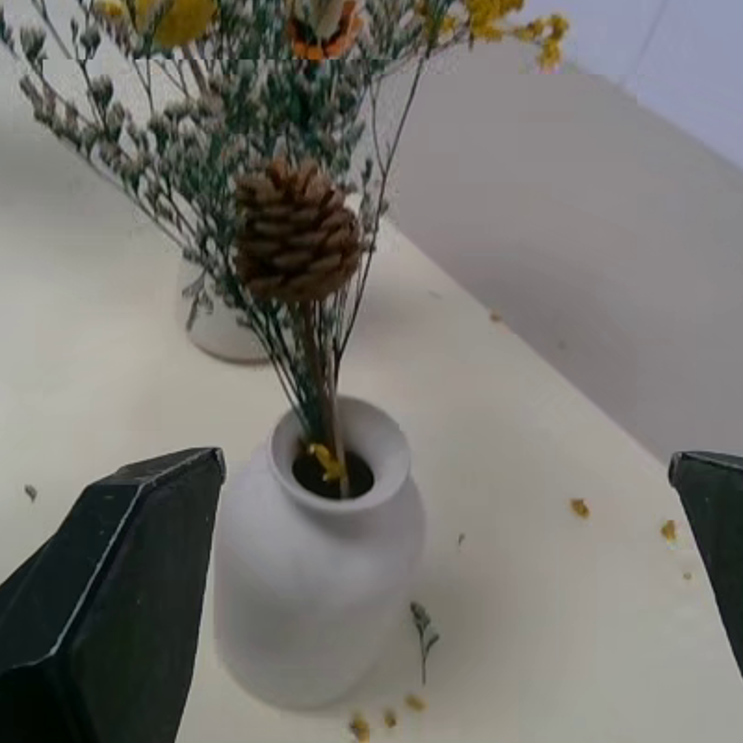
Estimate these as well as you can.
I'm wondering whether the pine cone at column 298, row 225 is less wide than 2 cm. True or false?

False

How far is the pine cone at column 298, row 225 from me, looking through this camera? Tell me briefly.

Somewhere near 18.3 cm.

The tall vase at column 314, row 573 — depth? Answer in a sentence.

Its depth is about 23.1 cm.

